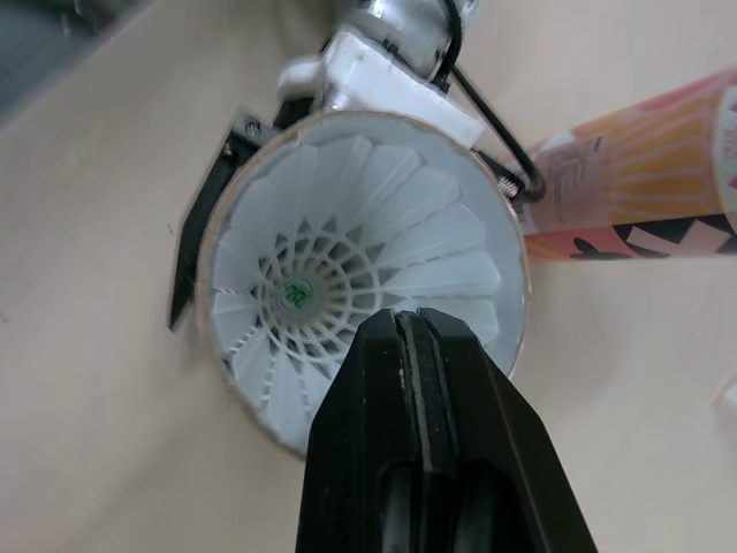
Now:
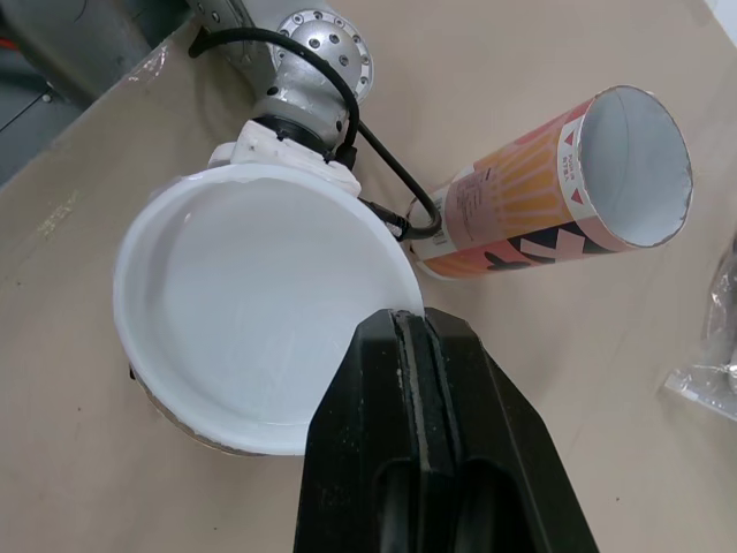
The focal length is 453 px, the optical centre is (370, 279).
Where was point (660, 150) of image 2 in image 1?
out of view
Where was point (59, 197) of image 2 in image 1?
[90, 127]
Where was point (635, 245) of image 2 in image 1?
out of view
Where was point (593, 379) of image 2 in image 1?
[649, 385]
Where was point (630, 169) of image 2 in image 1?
out of view
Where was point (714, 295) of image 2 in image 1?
out of view
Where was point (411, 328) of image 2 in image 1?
on the gripper
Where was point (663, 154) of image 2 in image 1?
out of view
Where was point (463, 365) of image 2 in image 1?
on the gripper
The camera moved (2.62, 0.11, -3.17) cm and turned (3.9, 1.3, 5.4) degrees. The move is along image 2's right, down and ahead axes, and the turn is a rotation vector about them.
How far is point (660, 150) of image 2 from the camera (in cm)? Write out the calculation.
Match in image 1: out of view, so can't triangulate
Estimated depth ≈ 18.7 cm
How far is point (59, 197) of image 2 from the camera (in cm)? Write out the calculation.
Match in image 1: (90, 127)
Lens distortion: small
Corrected for the turn = (90, 127) rotated by (-3.9, -1.3, -5.4) degrees = (69, 186)
Disparity in y = 186 − 197 = -11 px
Pixels from centre = 186 − 279 = -93 px
Depth = (focal length × move down − pixels from centre × move ahead) ÷ disparity = (453 × 0.11 − (-93) × (-3.17)) ÷ (-11) = (49.83 − 294.81) ÷ (-11) = -244.98 ÷ (-11) = 22.3 cm
